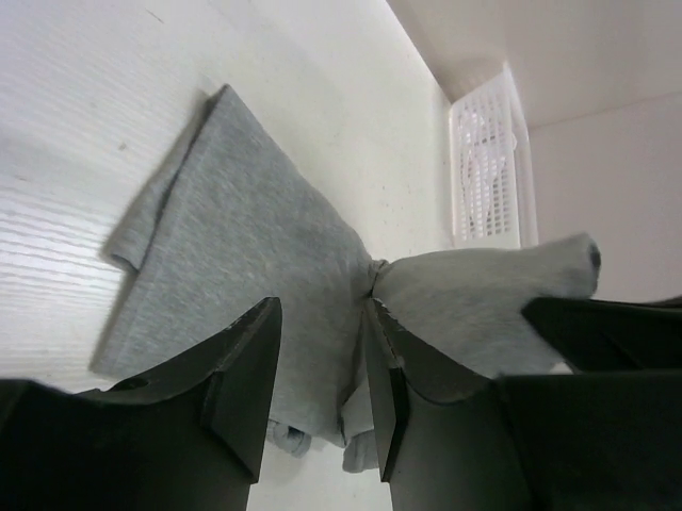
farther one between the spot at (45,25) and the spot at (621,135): The spot at (621,135).
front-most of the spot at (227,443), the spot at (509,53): The spot at (227,443).
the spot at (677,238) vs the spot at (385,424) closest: The spot at (385,424).
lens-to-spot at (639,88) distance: 727 mm.
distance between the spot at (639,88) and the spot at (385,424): 897 mm.
